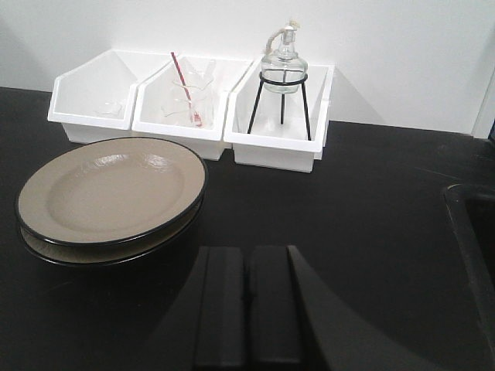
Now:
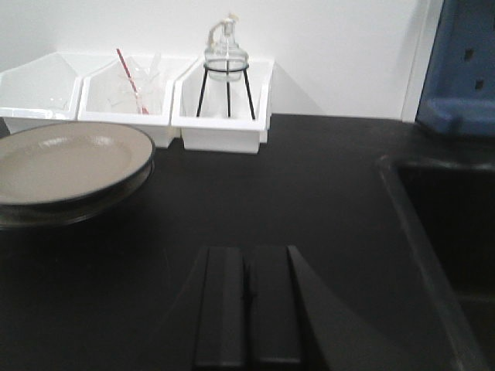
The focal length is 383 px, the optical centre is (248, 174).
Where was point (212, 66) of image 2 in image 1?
[268, 77]
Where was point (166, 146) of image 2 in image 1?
[217, 159]
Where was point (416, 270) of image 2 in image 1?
[484, 342]
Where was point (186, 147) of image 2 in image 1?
[236, 160]
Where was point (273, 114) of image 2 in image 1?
[330, 123]
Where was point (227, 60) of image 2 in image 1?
[284, 71]
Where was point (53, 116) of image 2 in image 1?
[108, 124]
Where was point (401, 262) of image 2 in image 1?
[468, 330]
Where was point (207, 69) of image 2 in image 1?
[263, 80]
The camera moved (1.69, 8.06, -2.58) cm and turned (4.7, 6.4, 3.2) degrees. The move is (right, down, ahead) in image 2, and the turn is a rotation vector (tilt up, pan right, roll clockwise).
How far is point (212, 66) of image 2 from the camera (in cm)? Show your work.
Match in image 1: (268, 77)
Lens distortion: small
Without the rotation = (268, 77) rotated by (-4.7, -6.4, -3.2) degrees = (221, 110)
Shift in y = 110 − 66 = 44 px
Pixels from centre = 110 − 174 = -64 px
Depth = (focal length × move down − pixels from centre × move ahead) ÷ shift = (383 × 8.06 − (-64) × (-2.58)) ÷ 44 = (3086.98 − 165.12) ÷ 44 = 2921.86 ÷ 44 = 66.4 cm
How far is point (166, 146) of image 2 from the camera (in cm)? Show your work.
Match in image 1: (217, 159)
Lens distortion: small
Without the rotation = (217, 159) rotated by (-4.7, -6.4, -3.2) degrees = (173, 193)
Shift in y = 193 − 146 = 47 px
Pixels from centre = 193 − 174 = 19 px
Depth = (focal length × move down − pixels from centre × move ahead) ÷ shift = (383 × 8.06 − 19 × (-2.58)) ÷ 47 = (3086.98 − (-49.02)) ÷ 47 = 3136 ÷ 47 = 66.7 cm
